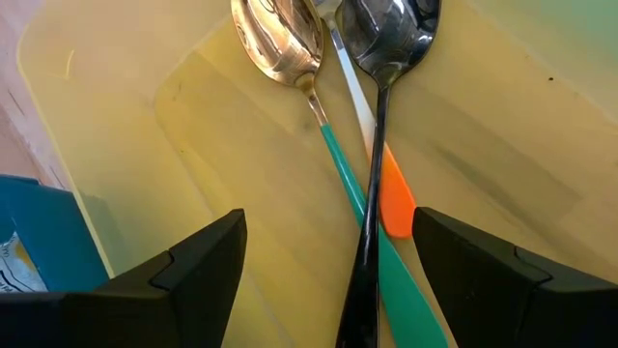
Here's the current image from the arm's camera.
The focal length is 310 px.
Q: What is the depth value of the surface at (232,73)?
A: Around 0.181 m.
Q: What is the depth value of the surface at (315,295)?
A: Around 0.148 m.
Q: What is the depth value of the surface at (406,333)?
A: Around 0.131 m.
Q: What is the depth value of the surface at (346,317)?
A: Around 0.138 m.
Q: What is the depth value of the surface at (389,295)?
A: Around 0.136 m.
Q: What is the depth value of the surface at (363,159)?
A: Around 0.150 m.
